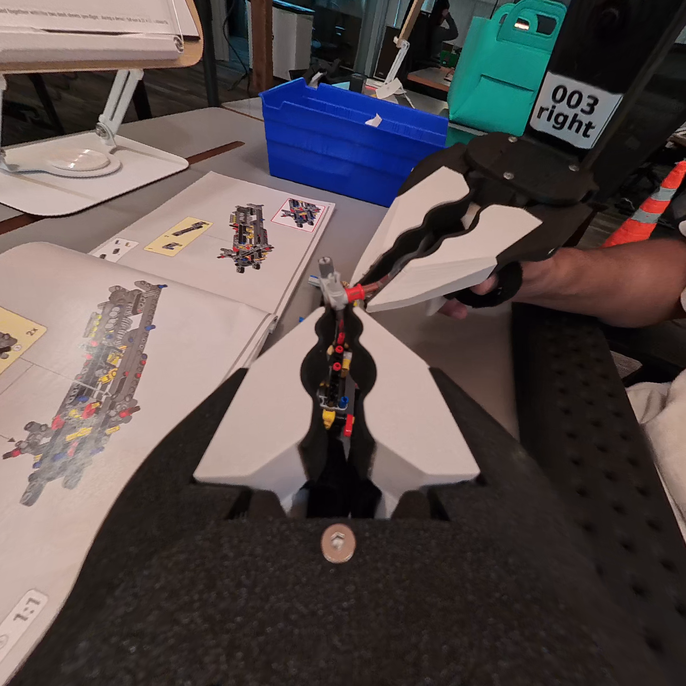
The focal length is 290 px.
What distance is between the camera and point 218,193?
0.394 m

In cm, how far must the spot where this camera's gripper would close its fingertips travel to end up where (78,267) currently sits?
22.1

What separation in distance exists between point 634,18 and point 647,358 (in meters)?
0.407

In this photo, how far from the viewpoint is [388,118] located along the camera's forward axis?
0.540 m

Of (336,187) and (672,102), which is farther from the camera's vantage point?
(672,102)

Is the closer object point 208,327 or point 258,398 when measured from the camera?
point 258,398

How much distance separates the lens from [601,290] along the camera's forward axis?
27.5 centimetres

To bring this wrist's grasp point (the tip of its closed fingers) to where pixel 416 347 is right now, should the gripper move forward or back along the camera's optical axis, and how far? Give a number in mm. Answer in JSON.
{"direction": "forward", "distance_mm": 125}

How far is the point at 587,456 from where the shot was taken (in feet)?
0.680

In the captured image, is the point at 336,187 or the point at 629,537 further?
the point at 336,187

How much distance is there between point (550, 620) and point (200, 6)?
2.945 feet

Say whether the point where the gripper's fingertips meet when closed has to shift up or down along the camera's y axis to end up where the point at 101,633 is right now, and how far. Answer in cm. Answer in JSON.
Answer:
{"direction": "down", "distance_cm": 5.5}

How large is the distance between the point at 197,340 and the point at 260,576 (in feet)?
0.679

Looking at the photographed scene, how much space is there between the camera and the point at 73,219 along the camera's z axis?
307 millimetres

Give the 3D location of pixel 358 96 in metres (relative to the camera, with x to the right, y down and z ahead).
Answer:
(0.029, -0.453, 0.528)

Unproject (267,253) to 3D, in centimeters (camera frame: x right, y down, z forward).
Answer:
(-8.5, -10.2, 32.7)

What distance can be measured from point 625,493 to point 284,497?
24.7cm

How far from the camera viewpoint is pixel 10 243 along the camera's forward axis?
26.6 centimetres

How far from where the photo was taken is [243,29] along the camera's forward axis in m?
4.357

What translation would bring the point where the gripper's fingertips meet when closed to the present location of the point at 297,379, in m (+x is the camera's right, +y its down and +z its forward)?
(-0.014, 0.026, -0.062)

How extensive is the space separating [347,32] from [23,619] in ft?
23.350

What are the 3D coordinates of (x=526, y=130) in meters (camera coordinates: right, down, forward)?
(0.116, -0.134, 0.181)

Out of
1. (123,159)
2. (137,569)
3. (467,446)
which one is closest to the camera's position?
(137,569)

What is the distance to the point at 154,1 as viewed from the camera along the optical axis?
0.313m

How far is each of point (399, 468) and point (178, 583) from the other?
0.045m

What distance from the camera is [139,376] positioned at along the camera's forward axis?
7.84 inches

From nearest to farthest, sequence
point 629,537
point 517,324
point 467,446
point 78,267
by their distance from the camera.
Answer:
point 467,446 → point 629,537 → point 78,267 → point 517,324
